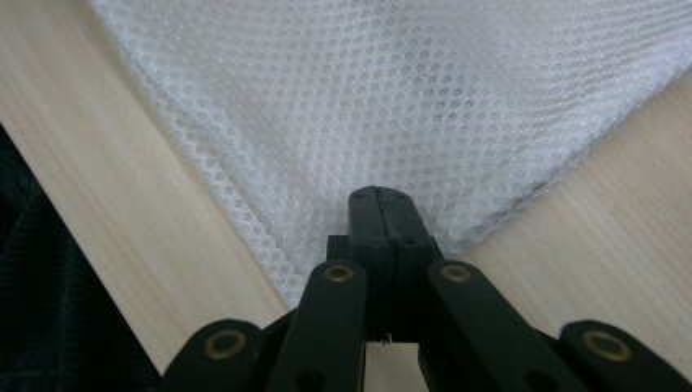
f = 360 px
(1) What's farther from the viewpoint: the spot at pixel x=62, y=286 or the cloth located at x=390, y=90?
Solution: The spot at pixel x=62, y=286
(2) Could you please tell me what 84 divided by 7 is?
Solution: 84 divided by 7 is 12.
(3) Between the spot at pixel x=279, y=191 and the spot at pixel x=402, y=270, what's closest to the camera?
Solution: The spot at pixel x=402, y=270
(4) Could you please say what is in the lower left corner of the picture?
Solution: Dark, ribbed fabric.
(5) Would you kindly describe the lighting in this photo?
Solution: The lighting is soft and fairly dim, with no harsh shadows.
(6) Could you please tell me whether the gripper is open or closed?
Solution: It is closed.
